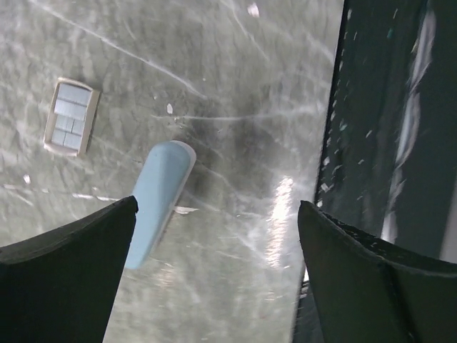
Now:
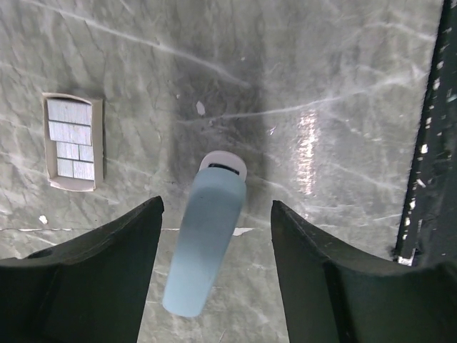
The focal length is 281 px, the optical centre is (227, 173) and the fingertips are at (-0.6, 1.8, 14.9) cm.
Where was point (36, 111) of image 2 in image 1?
[48, 92]
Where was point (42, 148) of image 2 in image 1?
[44, 120]
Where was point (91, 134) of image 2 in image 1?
[85, 113]
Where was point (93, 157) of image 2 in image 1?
[83, 131]
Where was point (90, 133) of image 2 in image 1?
[85, 112]
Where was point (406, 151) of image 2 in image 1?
[314, 161]
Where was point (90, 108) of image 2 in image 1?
[90, 93]
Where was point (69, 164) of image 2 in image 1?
[62, 134]
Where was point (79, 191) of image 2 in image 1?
[64, 156]
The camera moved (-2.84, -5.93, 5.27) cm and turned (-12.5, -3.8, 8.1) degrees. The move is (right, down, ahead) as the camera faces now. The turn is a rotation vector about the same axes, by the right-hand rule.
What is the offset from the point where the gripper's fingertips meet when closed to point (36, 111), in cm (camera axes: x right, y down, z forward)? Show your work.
Same point in image 1: (48, 92)
Lens distortion: small
Without the rotation = (48, 92) rotated by (12.5, 3.8, -8.1) degrees = (46, 52)
Shift in y = 52 - 111 = -59 px
Pixels from centre = 52 - 173 = -121 px
Depth = (focal length * move down - pixels from centre * move ahead) / shift = (281 * (-5.93) - (-121) * 5.27) / (-59) = (-1666.33 - (-637.67)) / (-59) = -1028.66 / (-59) = 17.4 cm
Right of the camera: about -12.0 cm
Down from the camera: about -3.9 cm
Offset = (right, down, depth) - fingertips = (-12.0, -3.9, 17.4) - (-0.6, 1.8, 14.9) = (-11.4, -5.7, 2.5) cm
Between the fingers? no
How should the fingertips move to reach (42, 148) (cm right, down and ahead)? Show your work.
Same point in image 1: (44, 120)
Lens distortion: small
Without the rotation = (44, 120) rotated by (12.5, 3.8, -8.1) degrees = (50, 83)
Shift in y = 83 - 148 = -65 px
Pixels from centre = 83 - 173 = -90 px
Depth = (focal length * move down - pixels from centre * move ahead) / shift = (281 * (-5.93) - (-90) * 5.27) / (-65) = (-1666.33 - (-474.3)) / (-65) = -1192.03 / (-65) = 18.3 cm
Right of the camera: about -12.3 cm
Down from the camera: about -1.7 cm
Offset = (right, down, depth) - fingertips = (-12.3, -1.7, 18.3) - (-0.6, 1.8, 14.9) = (-11.7, -3.5, 3.4) cm
Between the fingers? no
